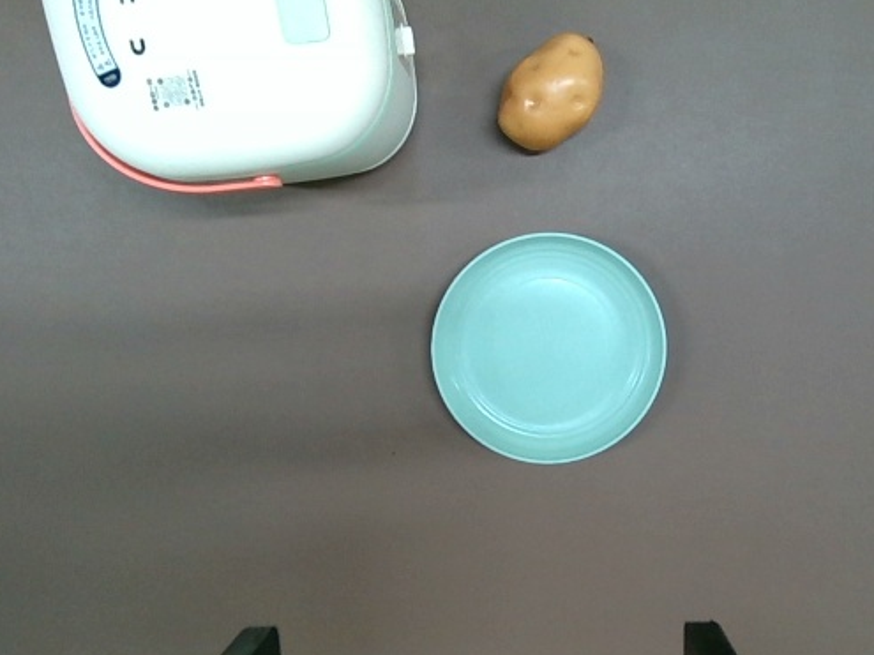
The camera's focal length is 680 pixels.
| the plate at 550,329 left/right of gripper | Right. |
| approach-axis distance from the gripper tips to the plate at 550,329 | 44.3 cm. |
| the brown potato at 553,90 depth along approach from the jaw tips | 37.7 cm. |
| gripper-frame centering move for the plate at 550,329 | 2.3 cm right, 4.3 cm up. |
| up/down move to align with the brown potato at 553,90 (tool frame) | 22.2 cm up. |
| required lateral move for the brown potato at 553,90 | Right. |
